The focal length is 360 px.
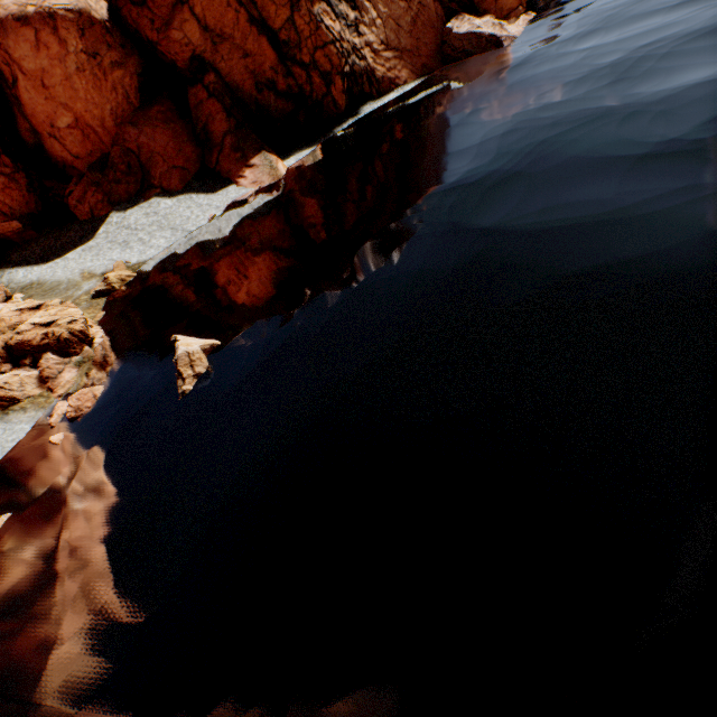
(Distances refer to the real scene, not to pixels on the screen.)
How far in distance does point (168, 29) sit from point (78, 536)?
34803 millimetres

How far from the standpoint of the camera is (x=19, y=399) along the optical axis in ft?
50.8

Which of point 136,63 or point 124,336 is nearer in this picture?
point 124,336

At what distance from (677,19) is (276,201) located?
25.3 meters

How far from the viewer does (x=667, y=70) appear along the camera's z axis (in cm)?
1647

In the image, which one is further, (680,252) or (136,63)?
(136,63)

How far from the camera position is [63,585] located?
28.9ft

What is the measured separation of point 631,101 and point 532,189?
7325mm

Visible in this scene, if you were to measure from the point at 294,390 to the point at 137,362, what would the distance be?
8.71m

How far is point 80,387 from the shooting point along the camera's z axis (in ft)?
50.4

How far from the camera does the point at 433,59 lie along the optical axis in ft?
106

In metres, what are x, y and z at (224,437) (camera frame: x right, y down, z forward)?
(-3.87, 2.28, 10.37)

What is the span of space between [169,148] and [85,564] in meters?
30.2

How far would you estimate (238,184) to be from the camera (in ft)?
89.3

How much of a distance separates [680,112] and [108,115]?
122ft

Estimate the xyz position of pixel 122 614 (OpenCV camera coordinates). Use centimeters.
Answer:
(-511, 555, 777)

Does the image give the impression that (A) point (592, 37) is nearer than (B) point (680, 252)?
No

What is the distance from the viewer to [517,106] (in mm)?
19781

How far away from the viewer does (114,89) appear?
92.2 ft

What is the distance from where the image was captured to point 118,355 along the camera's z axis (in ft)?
53.0

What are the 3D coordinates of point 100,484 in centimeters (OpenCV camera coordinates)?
(-780, 381, 1083)

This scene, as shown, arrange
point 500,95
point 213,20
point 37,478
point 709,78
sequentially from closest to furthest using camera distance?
point 37,478
point 709,78
point 500,95
point 213,20

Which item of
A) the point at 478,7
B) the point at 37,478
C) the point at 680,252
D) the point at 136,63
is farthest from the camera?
the point at 478,7
